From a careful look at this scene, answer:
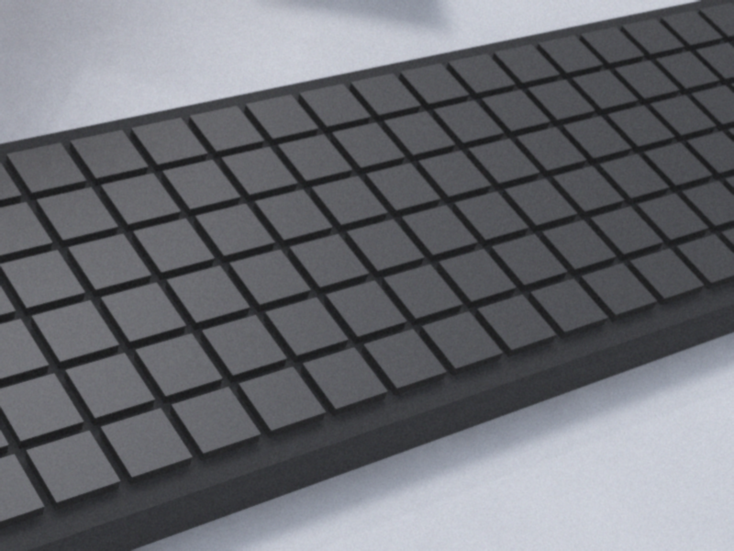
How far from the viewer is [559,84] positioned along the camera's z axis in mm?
536

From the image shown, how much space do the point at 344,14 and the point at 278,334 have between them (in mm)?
173

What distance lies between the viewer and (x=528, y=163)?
0.502 meters

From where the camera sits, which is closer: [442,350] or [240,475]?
[240,475]

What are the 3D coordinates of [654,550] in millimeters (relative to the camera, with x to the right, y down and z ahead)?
(74, 71, 427)

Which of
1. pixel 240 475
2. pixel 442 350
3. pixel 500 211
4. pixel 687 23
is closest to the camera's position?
pixel 240 475

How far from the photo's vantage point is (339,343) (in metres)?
0.430

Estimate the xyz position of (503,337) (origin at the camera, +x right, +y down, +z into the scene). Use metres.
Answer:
(0.037, 0.017, 0.445)

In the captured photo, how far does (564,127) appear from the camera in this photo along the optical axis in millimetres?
520

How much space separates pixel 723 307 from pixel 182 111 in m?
0.168

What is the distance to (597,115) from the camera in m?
0.534

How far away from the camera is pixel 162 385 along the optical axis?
40.4 cm

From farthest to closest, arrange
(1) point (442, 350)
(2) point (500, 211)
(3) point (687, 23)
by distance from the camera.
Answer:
1. (3) point (687, 23)
2. (2) point (500, 211)
3. (1) point (442, 350)

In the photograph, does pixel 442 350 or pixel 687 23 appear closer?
pixel 442 350

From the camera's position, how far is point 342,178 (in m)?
0.480

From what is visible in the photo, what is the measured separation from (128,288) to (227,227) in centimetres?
3.6

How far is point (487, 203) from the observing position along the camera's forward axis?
48.4 cm

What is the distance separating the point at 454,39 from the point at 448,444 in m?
0.184

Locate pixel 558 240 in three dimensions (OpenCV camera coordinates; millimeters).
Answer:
(55, -10, 480)

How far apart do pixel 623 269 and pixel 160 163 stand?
5.34 inches

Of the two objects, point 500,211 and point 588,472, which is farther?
point 500,211

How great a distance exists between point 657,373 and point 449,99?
0.109 meters

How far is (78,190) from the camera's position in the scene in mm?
446
